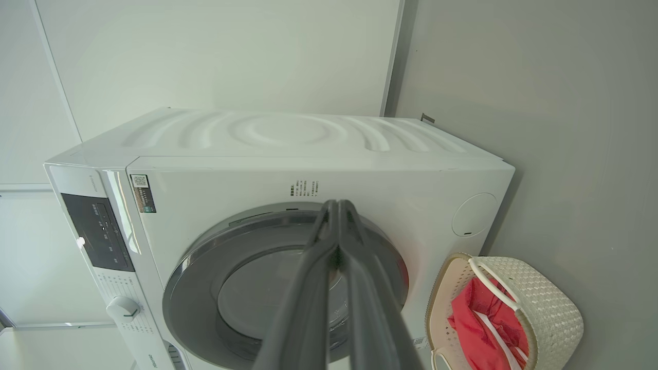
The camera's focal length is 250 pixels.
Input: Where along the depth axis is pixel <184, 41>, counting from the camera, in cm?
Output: It's about 77.9 cm away.
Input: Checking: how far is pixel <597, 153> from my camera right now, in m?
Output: I'd say 0.367 m.
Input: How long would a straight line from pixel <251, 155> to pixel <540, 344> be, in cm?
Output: Around 48.7 cm.
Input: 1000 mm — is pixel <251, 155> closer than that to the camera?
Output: yes
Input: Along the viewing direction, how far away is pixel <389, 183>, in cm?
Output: 41.4 cm.
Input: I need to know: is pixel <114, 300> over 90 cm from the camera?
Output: no
